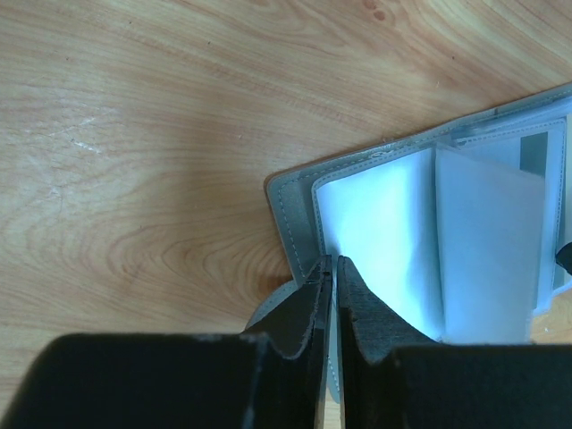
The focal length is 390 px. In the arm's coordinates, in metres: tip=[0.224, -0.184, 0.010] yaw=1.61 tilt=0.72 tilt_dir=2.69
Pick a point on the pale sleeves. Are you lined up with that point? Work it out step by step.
Pale sleeves: at (433, 233)
Spot straight below the gripper: (326, 257)
Offset right in the image ~ 0.046 m
Offset up in the image ~ 0.007 m
Image right, in the arm's axes = (cos(yaw), sin(yaw)) = (cos(1.61), sin(1.61)) = (-0.039, 0.999)
Image up, in the arm's axes = (-sin(yaw), cos(yaw)) = (-0.999, -0.039)
Move = offset right * image right + offset up * image up = 0.046 * (-0.039, 0.999) + 0.007 * (-0.999, -0.039) = (-0.009, 0.046) m
Target = tip + move = (0.224, -0.184) + (-0.009, 0.046) = (0.215, -0.138) m
Length of the move = sqrt((-0.009)**2 + 0.046**2) = 0.047 m
Lined up (within 0.02 m)? 0.047 >= 0.02, so no
